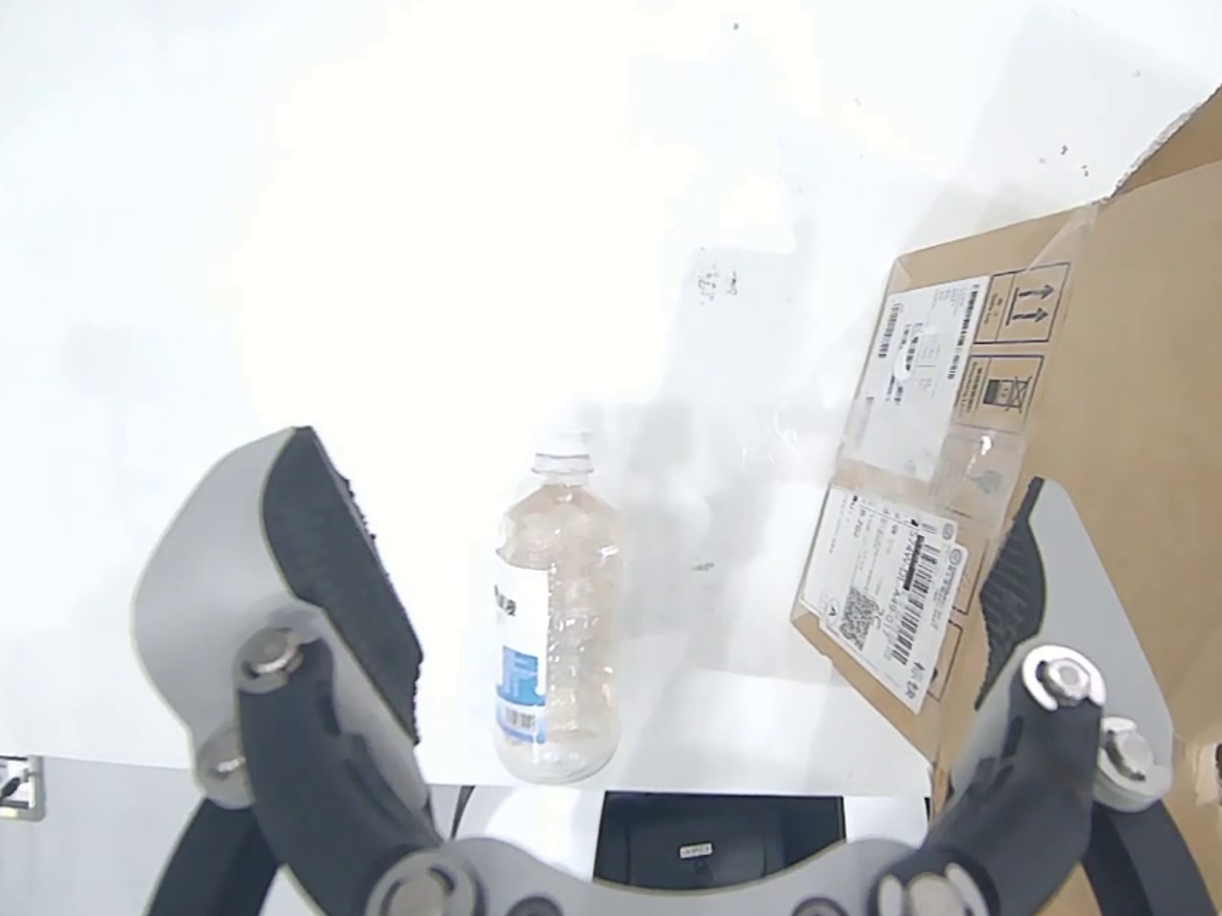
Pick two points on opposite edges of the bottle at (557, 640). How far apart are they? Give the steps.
Actual size ≈ 18.4 cm
Endpoints: (557, 428), (557, 781)
Apparent size = 781 - 428 = 353 px
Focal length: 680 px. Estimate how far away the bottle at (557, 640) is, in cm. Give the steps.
Depth = focal length * actual size / apparent size = 680 * 18.4 / 353 = 35.4 cm
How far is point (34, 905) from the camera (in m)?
0.90
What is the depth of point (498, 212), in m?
0.36
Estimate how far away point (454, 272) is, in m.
0.36
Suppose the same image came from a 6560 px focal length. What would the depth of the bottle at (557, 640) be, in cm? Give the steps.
Depth = focal length * actual size / apparent size = 6560 * 18.4 / 353 = 341.9 cm
